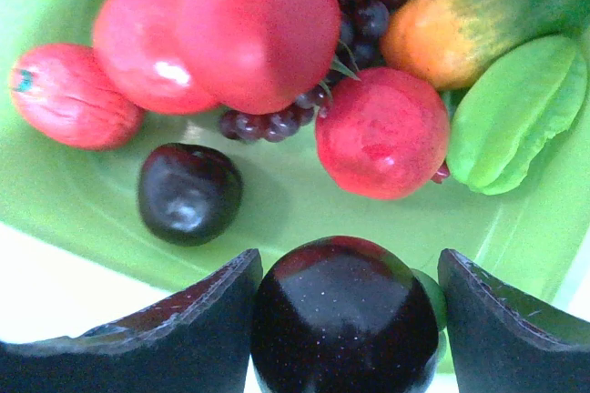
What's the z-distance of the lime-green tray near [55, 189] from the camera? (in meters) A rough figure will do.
The lime-green tray near [55, 189] sits about 0.25 m away.
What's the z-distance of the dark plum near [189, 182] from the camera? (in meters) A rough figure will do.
The dark plum near [189, 182] sits about 0.22 m away.
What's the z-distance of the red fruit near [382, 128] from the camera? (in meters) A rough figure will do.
The red fruit near [382, 128] sits about 0.20 m away.
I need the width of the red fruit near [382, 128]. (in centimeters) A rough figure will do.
About 7 cm.
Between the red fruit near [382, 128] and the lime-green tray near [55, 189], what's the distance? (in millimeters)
218 mm
